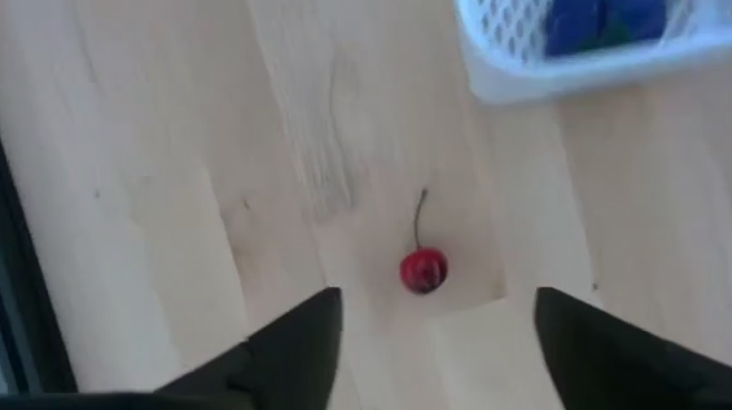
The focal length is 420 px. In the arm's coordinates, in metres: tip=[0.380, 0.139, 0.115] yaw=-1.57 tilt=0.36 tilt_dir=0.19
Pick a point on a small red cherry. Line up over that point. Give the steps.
Small red cherry: at (423, 270)
Going straight down, the gripper lands at: (441, 276)
Offset right in the picture ≈ -0.009 m
Offset up in the picture ≈ 0.003 m
Picture right, in the arm's axes = (cos(yaw), sin(yaw)) = (cos(-1.57), sin(-1.57)) = (0.001, -1.000)
Picture up, in the arm's axes = (-sin(yaw), cos(yaw)) = (1.000, 0.001)
Move = offset right × picture right + offset up × picture up = -0.009 × (0.001, -1.000) + 0.003 × (1.000, 0.001) = (0.003, 0.009) m
Goal = tip + move = (0.380, 0.139) + (0.003, 0.009) = (0.383, 0.148) m
Length of the move = √(0.003² + 0.009²) = 0.009 m
Lined up before the move (within 0.02 m)? 0.009 < 0.02, so yes
